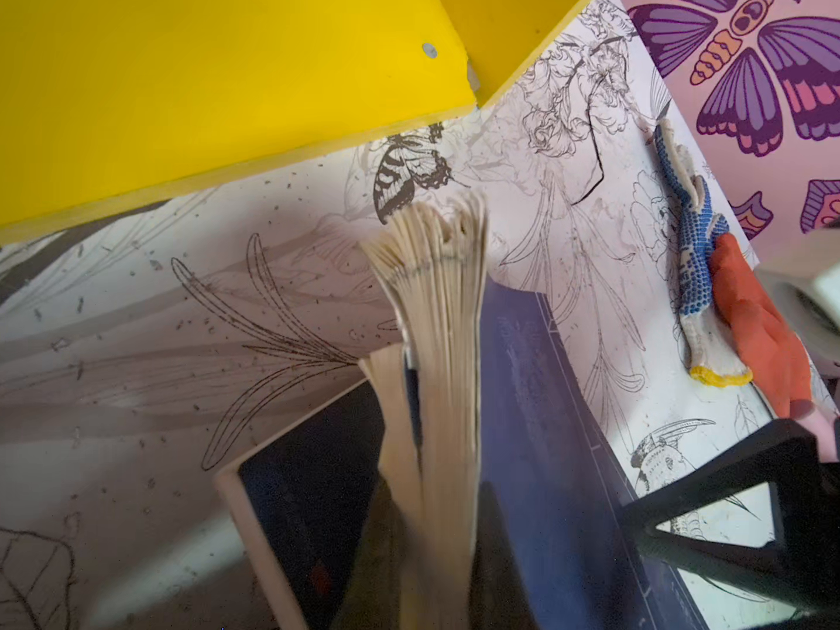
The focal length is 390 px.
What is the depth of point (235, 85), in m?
0.168
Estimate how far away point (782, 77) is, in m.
0.402
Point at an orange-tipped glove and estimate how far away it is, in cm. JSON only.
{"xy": [768, 344], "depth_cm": 31.8}
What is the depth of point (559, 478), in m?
0.147
